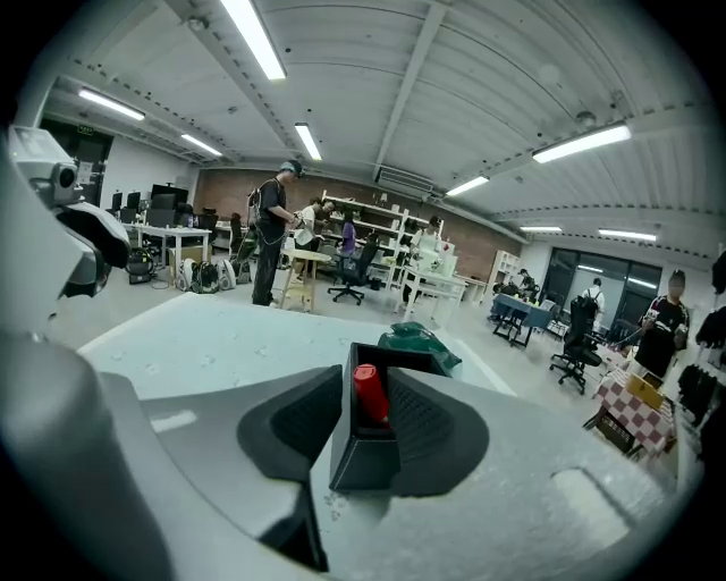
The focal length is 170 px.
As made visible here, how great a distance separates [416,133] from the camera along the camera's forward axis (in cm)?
203.6

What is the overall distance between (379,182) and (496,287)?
11.884ft

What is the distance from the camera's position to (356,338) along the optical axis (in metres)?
0.366

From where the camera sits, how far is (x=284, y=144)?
267.2 cm

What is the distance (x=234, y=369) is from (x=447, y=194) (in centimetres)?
417.8

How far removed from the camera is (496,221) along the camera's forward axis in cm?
397.8

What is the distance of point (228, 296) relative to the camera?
1.860 meters

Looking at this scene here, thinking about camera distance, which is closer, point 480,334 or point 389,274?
point 480,334

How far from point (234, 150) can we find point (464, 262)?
699.7 centimetres

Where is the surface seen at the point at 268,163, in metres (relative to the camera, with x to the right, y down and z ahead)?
(-2.583, -3.304, 3.732)

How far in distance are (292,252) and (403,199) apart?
3.426 m

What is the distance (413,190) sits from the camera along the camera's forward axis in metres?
3.745

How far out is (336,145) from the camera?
9.467ft

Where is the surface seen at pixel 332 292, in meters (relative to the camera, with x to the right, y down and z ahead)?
(-0.538, 0.125, 3.006)

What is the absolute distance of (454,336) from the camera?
2.270 m

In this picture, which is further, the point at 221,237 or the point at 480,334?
the point at 221,237

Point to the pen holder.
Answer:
(361,461)

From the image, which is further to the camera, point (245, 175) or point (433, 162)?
point (245, 175)
